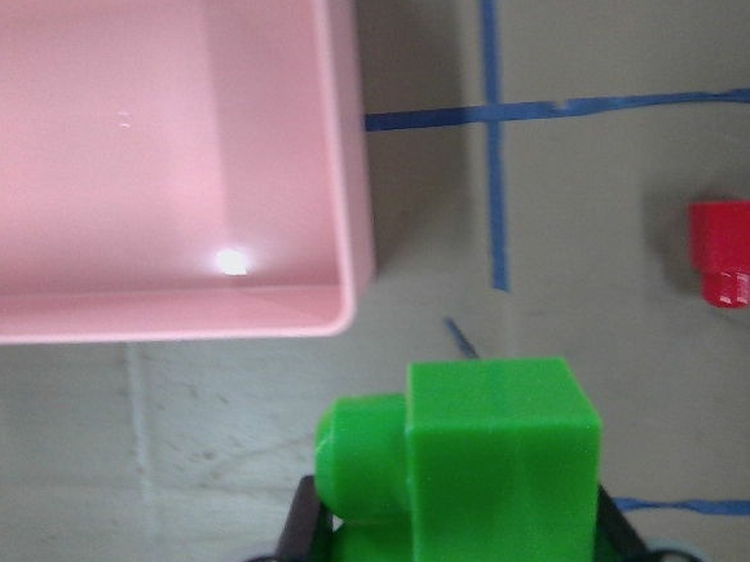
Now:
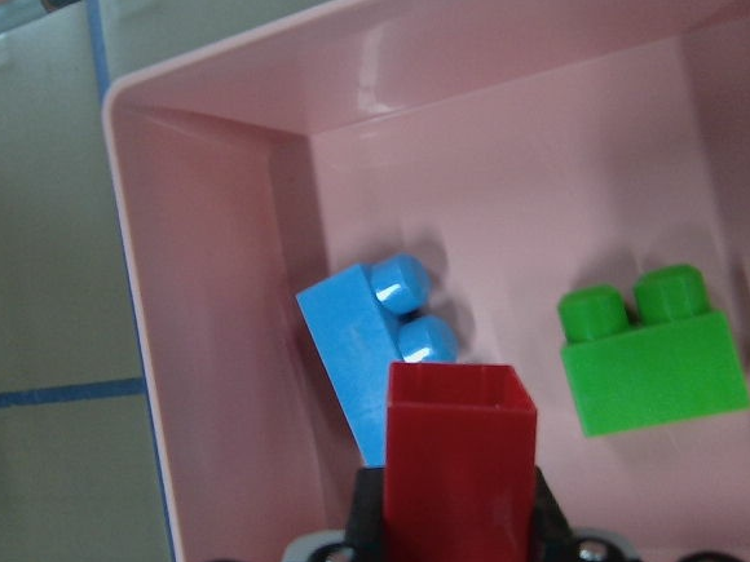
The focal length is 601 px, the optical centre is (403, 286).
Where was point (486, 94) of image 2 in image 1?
out of view
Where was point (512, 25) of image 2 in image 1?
out of view
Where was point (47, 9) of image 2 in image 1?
out of view
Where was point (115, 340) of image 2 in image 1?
out of view
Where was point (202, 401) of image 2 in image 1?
out of view
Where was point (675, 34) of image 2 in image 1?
out of view
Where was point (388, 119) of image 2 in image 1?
out of view
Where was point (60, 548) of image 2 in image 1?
out of view
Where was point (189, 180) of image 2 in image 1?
out of view
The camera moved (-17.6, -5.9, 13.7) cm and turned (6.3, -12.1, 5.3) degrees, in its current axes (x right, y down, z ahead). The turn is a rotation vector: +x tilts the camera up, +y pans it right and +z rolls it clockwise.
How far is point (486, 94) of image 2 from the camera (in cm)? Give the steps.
Same point in image 1: out of view, so can't triangulate
Depth by eye ≈ 29.1 cm
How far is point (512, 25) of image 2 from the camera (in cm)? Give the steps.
Same point in image 1: out of view, so can't triangulate
Depth by eye ≈ 22.9 cm
